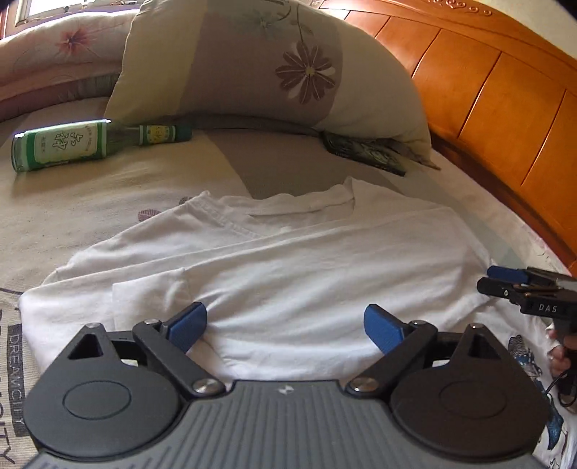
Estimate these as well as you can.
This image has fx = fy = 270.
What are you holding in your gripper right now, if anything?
Nothing that I can see; the fingers are open.
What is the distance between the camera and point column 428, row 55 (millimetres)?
approx. 676 millimeters
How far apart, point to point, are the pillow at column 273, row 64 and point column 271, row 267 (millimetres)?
approx. 307 millimeters
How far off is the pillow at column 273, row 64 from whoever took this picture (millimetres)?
approx. 325 millimeters
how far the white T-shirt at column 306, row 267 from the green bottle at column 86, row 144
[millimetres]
approx. 277 millimeters
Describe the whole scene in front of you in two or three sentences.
I'm looking at a bed with a pale printed sheet, pillows with a flower design and a wooden headboard on the right. A white garment is spread out in front of me, with a green bottle and a dark, long, flat object lying behind it. At the right edge, part of a hand and a black device can be seen.
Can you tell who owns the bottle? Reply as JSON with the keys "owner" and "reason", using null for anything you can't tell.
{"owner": null, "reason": "The photo doesn't show who the bottle belongs to."}
